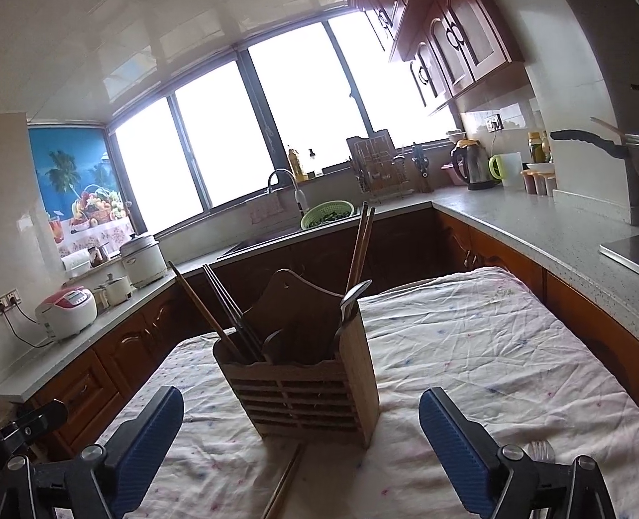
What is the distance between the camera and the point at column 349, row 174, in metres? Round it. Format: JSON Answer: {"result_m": 1.9}
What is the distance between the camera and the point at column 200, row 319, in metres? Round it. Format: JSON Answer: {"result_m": 1.7}
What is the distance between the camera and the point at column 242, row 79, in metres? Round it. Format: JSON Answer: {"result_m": 2.0}
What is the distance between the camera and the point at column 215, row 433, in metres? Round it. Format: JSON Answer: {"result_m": 0.3}
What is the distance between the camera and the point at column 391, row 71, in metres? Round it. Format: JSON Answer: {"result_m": 1.9}
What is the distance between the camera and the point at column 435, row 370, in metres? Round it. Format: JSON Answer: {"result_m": 0.4}
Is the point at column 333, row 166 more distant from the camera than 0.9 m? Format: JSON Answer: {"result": true}
